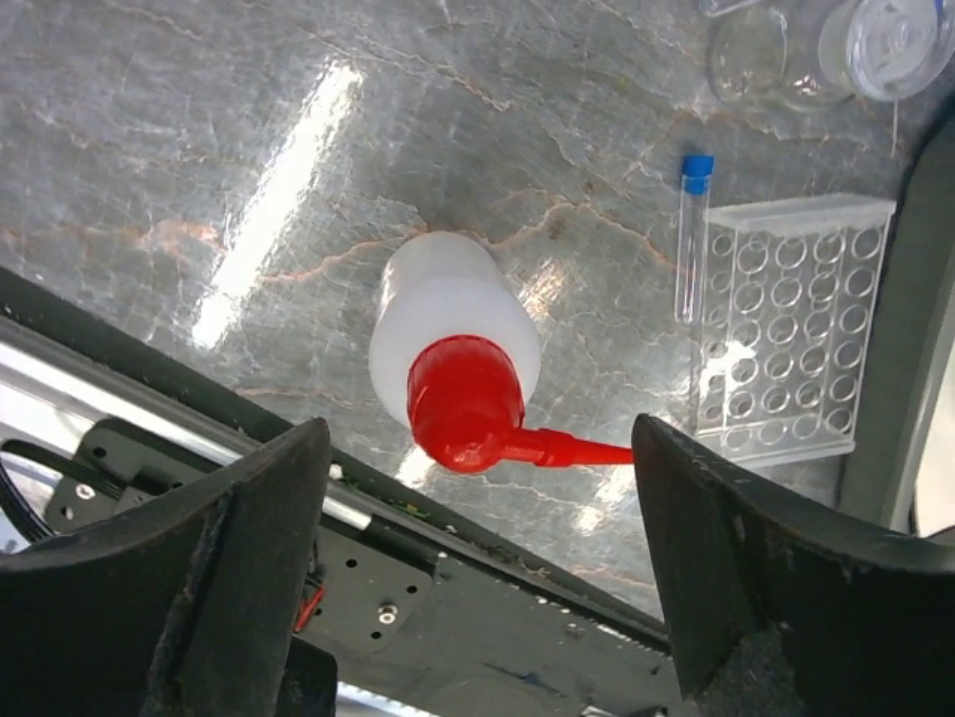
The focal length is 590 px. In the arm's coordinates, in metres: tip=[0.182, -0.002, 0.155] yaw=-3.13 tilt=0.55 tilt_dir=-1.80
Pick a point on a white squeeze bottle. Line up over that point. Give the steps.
White squeeze bottle: at (455, 344)
Going straight down, the gripper lands at: (478, 432)
Gap right in the picture ~ -0.003 m
Gap up in the picture ~ 0.015 m
Picture right, in the arm's axes = (cos(yaw), sin(yaw)) = (cos(-3.13), sin(-3.13)) = (-1.000, -0.012)
Picture up, in the arm's axes = (-sin(yaw), cos(yaw)) = (0.012, -1.000)
Move = gap right * picture right + gap up * picture up = -0.003 * (-1.000, -0.012) + 0.015 * (0.012, -1.000) = (0.003, -0.015) m
Goal = tip + move = (0.182, -0.002) + (0.003, -0.015) = (0.185, -0.017) m
Length of the move = sqrt(0.003**2 + (-0.015)**2) = 0.015 m
Already lined up (within 0.02 m)? 0.015 < 0.02, so yes
